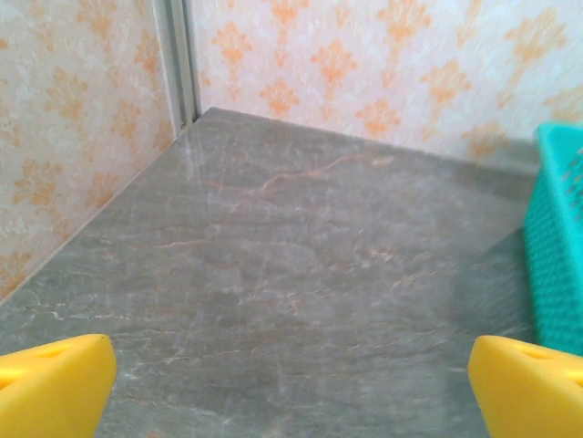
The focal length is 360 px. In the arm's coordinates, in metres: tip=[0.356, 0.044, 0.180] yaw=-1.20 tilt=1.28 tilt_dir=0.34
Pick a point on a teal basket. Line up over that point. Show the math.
Teal basket: pixel (559, 300)
Where the gripper would land: below the picture
Offset right in the picture ≈ 0.200 m
Offset up in the picture ≈ 0.104 m
Picture right, in the arm's axes = (cos(yaw), sin(yaw)) = (cos(-1.20), sin(-1.20)) = (0.362, -0.932)
Picture up, in the arm's axes = (-sin(yaw), cos(yaw)) = (0.932, 0.362)
Move = offset right × picture right + offset up × picture up = 0.200 × (0.362, -0.932) + 0.104 × (0.932, 0.362) = (0.169, -0.149) m
New position = tip + move = (0.356, 0.044) + (0.169, -0.149) = (0.525, -0.105) m
Distance to move = √(0.169² + (-0.149)²) = 0.225 m
Lined up to begin with (within 0.02 m)? 0.225 ≥ 0.02, so no
